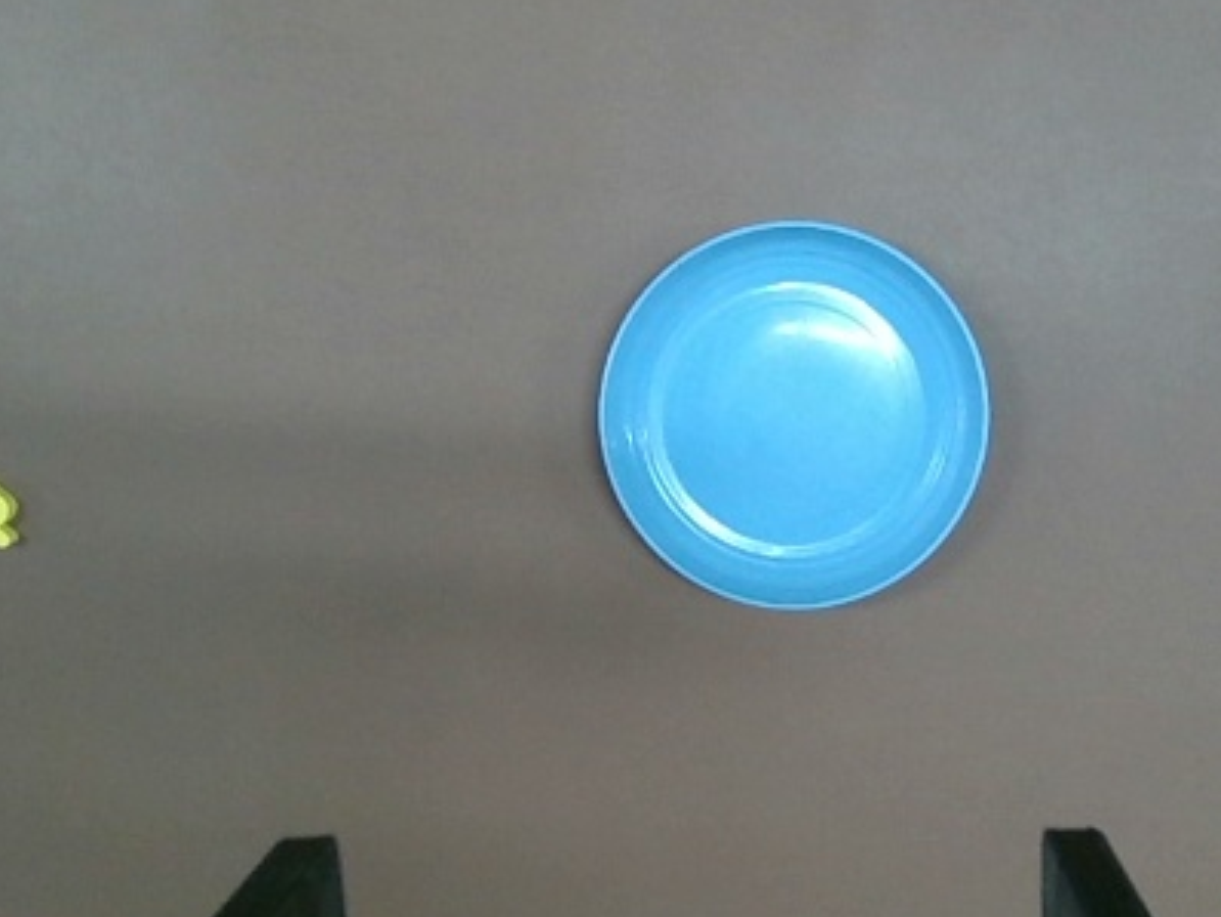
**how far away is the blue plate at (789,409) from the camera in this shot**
620 millimeters

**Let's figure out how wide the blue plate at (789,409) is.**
196 millimeters

